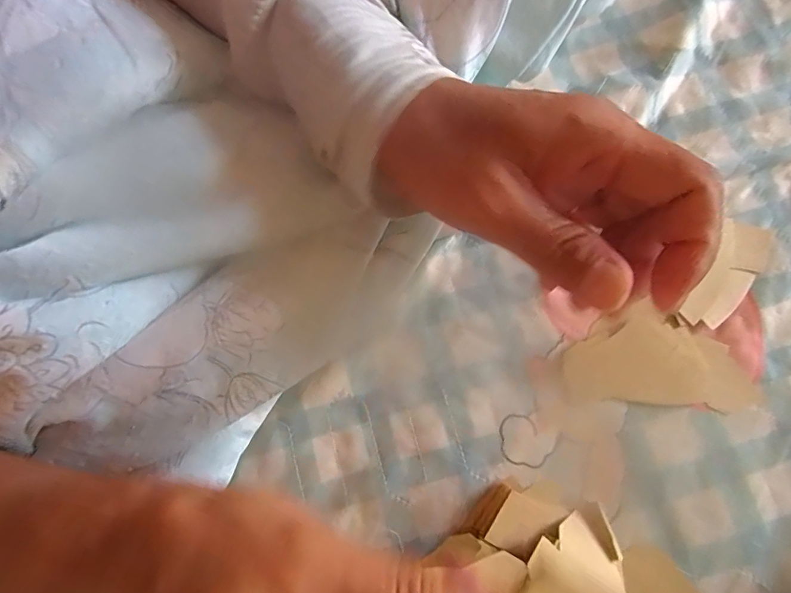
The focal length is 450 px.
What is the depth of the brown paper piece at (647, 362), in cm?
22.9
